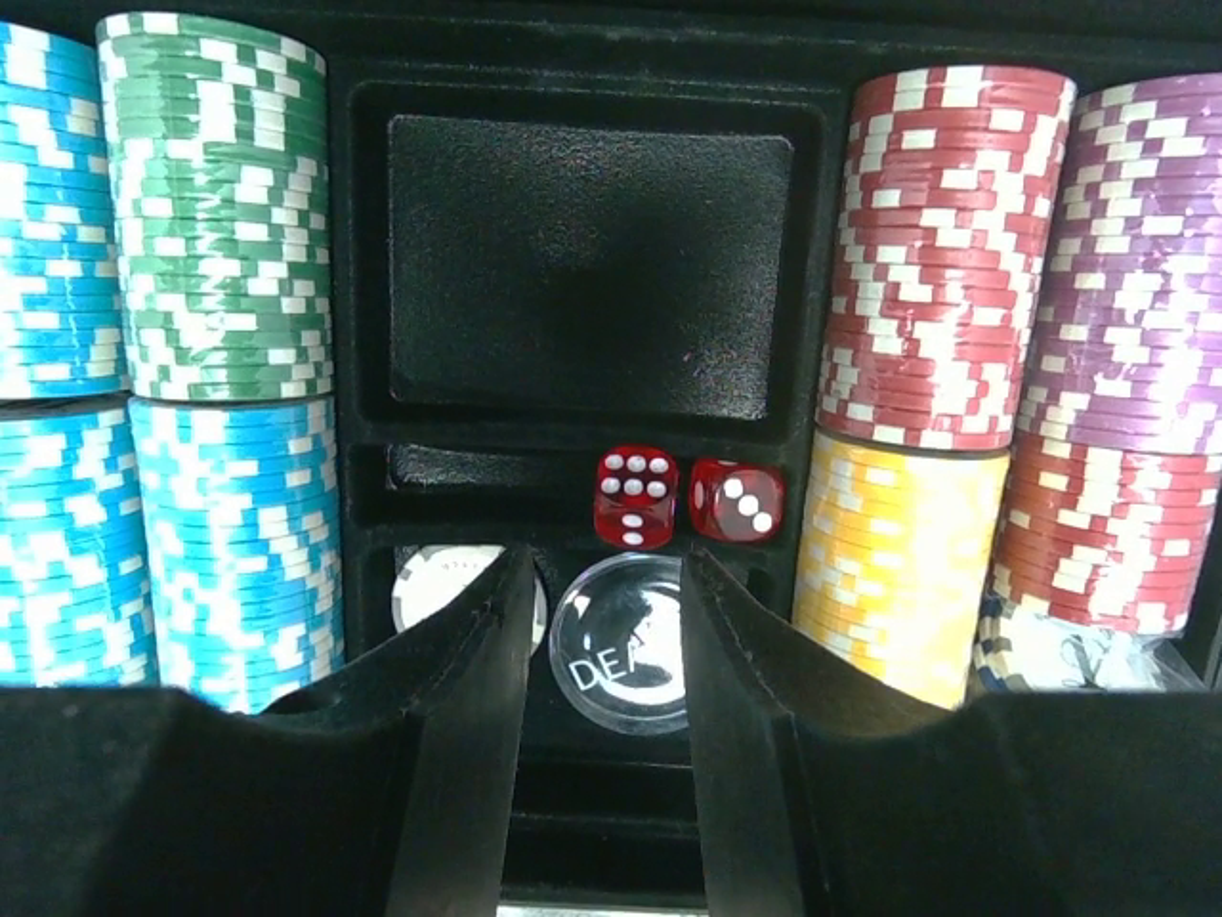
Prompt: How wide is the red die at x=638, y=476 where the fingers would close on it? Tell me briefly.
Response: About 0.018 m, judging by the image.

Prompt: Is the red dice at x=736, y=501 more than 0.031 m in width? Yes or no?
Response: no

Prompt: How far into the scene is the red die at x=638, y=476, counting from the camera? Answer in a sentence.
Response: I'd estimate 0.166 m.

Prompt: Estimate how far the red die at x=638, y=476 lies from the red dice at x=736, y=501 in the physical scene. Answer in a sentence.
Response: They're about 0.022 m apart.

